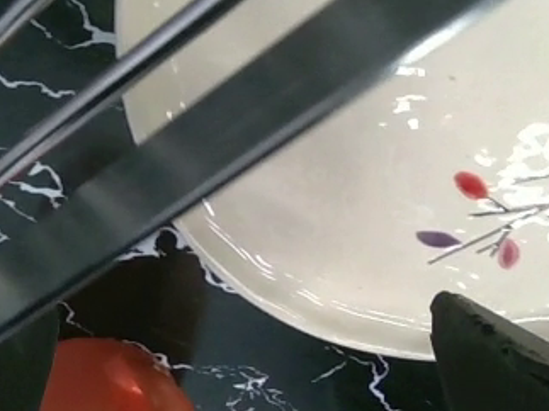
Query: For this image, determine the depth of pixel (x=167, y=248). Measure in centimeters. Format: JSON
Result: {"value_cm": 20.4}
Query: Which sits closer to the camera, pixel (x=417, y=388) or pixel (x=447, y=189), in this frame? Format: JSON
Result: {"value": "pixel (x=447, y=189)"}
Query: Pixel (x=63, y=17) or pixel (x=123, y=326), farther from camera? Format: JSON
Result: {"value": "pixel (x=123, y=326)"}
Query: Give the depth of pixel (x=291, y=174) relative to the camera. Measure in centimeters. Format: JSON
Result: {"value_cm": 18.0}
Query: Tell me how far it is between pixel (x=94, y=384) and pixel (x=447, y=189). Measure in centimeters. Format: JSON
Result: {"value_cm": 12.3}
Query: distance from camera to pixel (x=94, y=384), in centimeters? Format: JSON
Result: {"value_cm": 20.5}
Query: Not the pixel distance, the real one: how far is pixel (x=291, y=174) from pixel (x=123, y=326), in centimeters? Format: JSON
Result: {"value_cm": 8.7}
